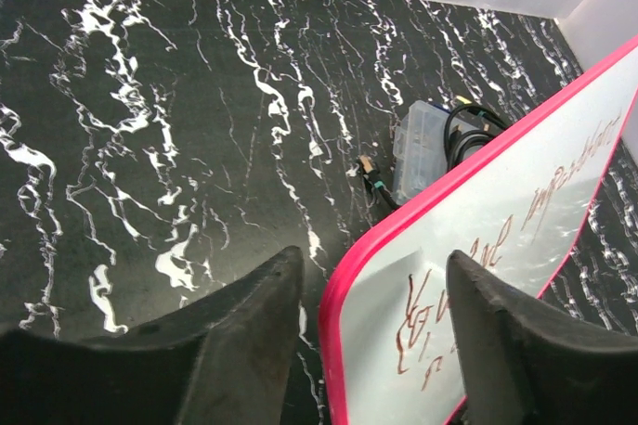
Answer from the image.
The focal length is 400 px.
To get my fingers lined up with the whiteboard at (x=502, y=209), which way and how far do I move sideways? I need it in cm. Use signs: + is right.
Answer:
+6.9
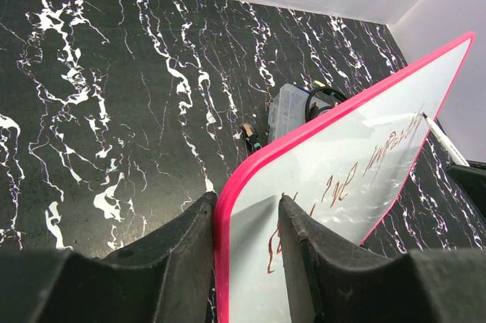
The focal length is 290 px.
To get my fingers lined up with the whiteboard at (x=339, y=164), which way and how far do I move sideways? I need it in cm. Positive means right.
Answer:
+6.3
